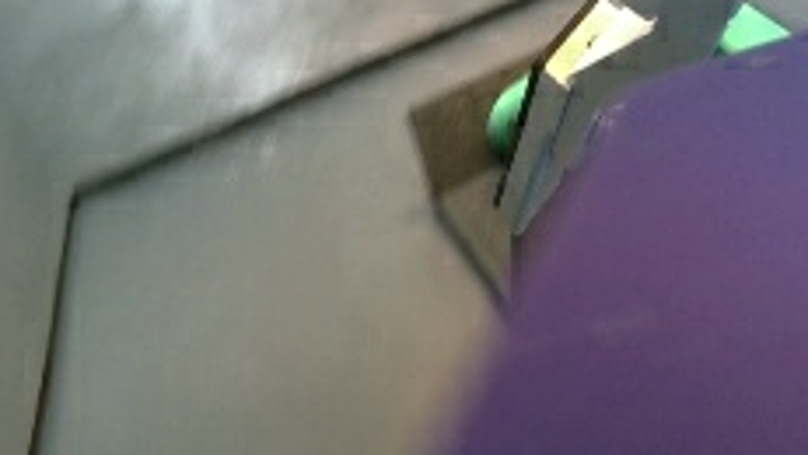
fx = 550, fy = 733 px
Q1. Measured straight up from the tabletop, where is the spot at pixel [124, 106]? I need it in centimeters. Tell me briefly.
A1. It's 3.1 cm up.

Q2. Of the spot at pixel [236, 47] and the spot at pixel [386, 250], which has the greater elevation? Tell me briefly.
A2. The spot at pixel [236, 47] is higher.

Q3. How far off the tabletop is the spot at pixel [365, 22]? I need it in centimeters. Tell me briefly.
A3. Its height is 2.6 cm.

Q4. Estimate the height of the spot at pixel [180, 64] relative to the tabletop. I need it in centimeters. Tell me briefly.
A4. Its height is 3.9 cm.

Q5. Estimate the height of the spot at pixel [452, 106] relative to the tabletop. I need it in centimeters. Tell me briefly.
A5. It's 3.2 cm up.

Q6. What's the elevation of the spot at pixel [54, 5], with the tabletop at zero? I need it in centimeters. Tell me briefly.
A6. Its height is 8.4 cm.

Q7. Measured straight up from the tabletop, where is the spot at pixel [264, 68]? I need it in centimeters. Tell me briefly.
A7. It's 2.4 cm up.

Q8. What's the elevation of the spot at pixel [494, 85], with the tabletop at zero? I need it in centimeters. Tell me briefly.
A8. Its height is 3.3 cm.

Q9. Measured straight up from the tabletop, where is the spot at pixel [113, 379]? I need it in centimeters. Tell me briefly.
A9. Its height is 0.0 cm.

